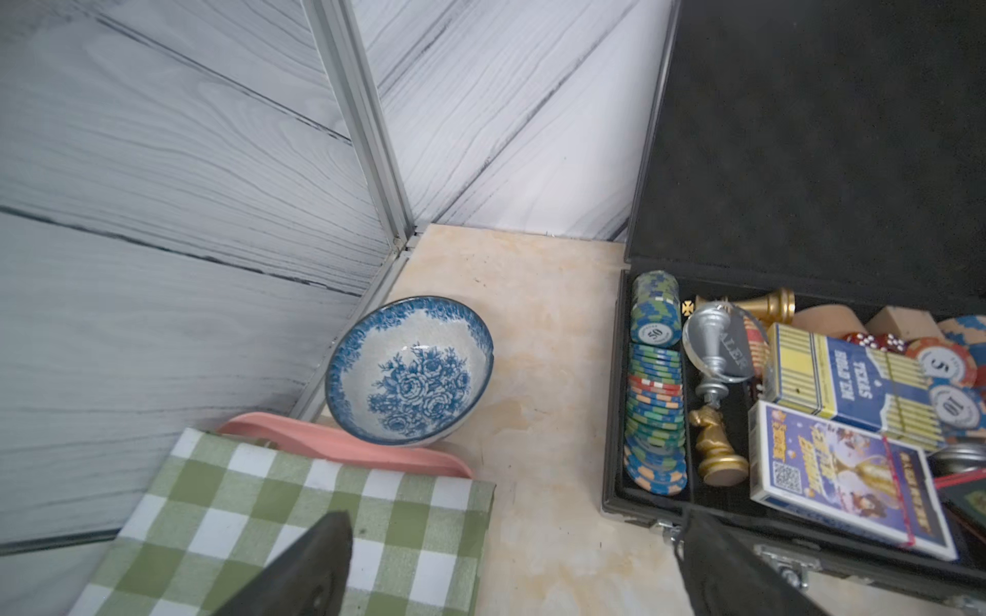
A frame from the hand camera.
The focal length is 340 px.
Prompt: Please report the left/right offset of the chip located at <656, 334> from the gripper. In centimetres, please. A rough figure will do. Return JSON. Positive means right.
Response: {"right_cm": 13}

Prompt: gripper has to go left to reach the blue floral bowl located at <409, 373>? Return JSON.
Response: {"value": true}

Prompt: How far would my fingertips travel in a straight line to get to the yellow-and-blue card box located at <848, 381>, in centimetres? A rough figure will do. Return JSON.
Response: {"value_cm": 27}

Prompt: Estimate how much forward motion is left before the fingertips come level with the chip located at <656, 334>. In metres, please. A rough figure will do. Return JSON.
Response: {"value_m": 0.18}

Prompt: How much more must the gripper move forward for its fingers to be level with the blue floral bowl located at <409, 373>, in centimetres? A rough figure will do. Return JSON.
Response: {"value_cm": 18}

